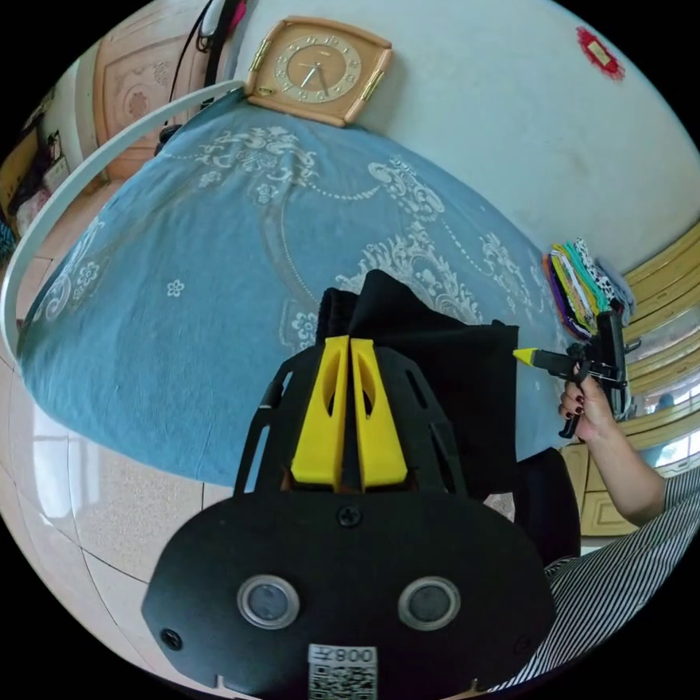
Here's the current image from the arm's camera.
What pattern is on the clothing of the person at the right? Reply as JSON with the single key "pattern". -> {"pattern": "stripes"}
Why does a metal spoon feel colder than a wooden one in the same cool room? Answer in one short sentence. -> Metal conducts heat away from your hand faster than wood does.
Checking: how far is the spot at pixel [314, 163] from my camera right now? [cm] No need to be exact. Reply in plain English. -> The distance between the lens and the spot at pixel [314, 163] is 53 cm.
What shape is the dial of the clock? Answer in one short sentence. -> The clock's dial is round.
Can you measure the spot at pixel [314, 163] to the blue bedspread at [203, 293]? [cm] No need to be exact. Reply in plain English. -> The actual distance between the spot at pixel [314, 163] and the blue bedspread at [203, 293] is close to 53 cm.
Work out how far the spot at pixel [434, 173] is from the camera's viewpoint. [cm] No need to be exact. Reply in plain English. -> The distance between the lens and the spot at pixel [434, 173] is 83 cm.
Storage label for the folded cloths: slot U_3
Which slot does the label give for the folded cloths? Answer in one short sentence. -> The label gives slot U_3.
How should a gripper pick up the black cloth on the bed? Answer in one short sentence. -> Pinch it gently by an edge or corner and lift slowly so it doesn't bunch up.
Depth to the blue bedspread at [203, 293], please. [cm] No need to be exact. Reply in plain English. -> The distance between the lens and the blue bedspread at [203, 293] is 32 cm.
